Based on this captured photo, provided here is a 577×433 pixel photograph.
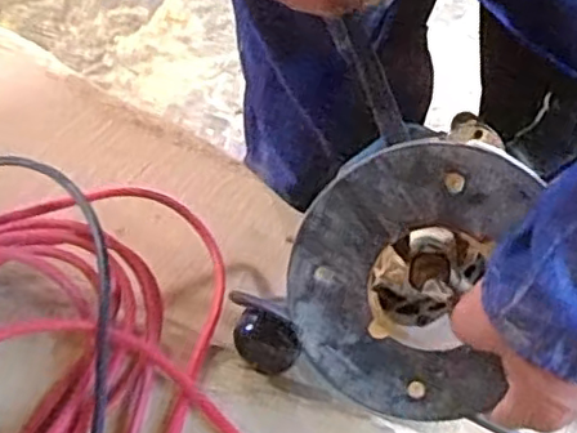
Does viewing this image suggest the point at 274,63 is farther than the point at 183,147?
No

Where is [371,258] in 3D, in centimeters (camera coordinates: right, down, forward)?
(4.4, 2.2, 40.4)

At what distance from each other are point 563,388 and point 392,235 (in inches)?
4.51

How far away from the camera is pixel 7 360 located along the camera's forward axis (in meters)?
0.503

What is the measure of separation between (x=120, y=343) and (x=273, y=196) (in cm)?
20.9

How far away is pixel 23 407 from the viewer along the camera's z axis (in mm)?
484

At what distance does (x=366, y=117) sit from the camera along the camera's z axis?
55.8 cm

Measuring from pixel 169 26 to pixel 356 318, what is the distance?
114.5 centimetres

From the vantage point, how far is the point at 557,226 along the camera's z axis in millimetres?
333

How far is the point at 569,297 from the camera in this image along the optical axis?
334mm

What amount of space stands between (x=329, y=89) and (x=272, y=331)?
0.586 ft

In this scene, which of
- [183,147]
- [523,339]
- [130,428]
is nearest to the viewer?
[523,339]

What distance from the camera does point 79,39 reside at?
1440mm

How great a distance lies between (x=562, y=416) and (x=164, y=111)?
3.473 feet

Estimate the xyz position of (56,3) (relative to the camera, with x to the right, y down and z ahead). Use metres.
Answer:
(-0.445, -0.410, 1.501)

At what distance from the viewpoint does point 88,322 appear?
0.493 meters

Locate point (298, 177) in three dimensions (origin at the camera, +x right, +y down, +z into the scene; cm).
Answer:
(0.8, -3.2, 62.0)

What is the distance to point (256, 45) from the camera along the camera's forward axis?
1.917ft

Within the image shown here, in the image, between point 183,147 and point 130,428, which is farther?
point 183,147

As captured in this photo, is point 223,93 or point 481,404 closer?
point 481,404

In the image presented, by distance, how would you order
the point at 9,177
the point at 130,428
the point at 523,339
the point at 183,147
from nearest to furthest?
the point at 523,339
the point at 130,428
the point at 9,177
the point at 183,147

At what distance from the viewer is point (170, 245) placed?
2.063 feet

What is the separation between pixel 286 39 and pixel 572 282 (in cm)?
30.4
